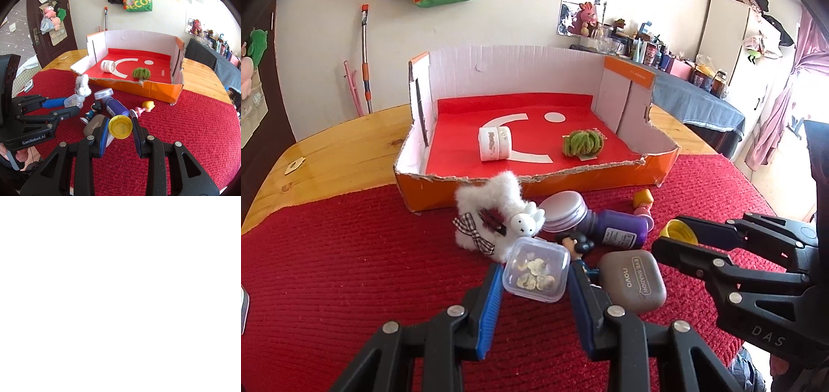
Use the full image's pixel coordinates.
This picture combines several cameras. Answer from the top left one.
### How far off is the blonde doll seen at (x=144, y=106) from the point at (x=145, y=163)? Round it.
about 10cm

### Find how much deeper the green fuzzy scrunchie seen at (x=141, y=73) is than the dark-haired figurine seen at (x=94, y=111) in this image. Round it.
about 4cm

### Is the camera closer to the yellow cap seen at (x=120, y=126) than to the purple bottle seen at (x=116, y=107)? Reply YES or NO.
YES

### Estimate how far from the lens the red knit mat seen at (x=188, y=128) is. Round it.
about 13cm

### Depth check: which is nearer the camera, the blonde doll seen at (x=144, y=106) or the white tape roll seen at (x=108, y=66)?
the blonde doll

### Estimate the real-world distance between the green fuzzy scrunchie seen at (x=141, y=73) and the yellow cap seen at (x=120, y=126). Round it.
about 15cm

